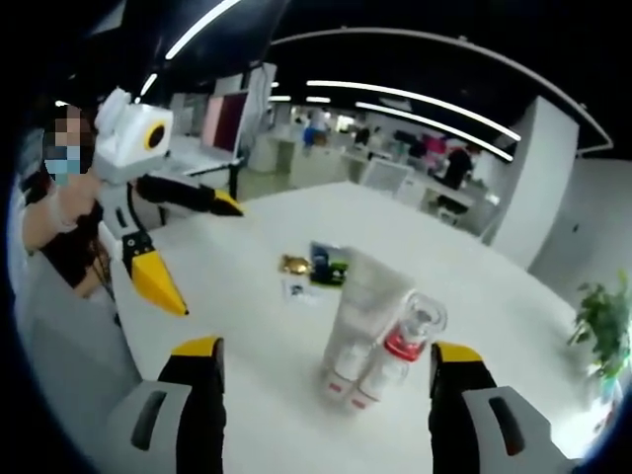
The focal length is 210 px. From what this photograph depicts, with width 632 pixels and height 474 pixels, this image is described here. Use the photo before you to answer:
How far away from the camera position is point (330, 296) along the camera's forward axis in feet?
1.25

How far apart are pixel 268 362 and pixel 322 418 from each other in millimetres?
104

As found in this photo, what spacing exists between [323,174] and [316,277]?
2.63m

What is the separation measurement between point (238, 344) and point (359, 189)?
1.00 metres

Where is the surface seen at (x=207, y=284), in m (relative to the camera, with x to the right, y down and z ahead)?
(-0.216, 0.068, 0.333)

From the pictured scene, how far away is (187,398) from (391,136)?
435.4 cm

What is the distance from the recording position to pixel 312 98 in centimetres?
363.0

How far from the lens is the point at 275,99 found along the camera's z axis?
372.2cm

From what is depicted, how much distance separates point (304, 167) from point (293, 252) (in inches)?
106.89

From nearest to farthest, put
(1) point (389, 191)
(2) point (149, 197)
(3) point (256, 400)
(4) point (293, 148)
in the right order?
(2) point (149, 197)
(3) point (256, 400)
(1) point (389, 191)
(4) point (293, 148)

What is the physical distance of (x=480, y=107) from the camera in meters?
2.50

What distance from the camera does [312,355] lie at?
0.27 meters

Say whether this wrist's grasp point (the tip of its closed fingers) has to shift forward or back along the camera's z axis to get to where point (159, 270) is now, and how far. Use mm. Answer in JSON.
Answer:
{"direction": "back", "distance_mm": 24}

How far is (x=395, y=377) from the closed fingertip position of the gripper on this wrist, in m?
0.07

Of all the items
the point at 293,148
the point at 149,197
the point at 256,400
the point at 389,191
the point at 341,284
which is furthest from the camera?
the point at 293,148

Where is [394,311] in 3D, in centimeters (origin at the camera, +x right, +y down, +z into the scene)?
(5.7, 5.4, 16.6)

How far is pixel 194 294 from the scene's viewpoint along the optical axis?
30.6 cm

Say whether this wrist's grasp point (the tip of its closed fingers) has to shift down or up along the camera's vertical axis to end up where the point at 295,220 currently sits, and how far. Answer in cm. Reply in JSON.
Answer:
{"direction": "up", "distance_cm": 13.5}

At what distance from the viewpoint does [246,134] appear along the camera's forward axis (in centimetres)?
350.1

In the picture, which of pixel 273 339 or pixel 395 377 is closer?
pixel 395 377

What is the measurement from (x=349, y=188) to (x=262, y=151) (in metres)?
3.05

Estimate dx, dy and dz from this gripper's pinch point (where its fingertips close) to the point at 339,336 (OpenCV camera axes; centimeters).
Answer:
(0.1, 3.7, 7.8)

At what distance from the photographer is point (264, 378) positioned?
0.22m

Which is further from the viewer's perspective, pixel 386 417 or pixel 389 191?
pixel 389 191

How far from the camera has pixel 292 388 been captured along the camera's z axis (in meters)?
0.22

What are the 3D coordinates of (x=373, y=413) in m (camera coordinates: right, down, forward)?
(0.060, 0.214, 0.204)

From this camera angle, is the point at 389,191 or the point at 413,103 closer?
the point at 389,191
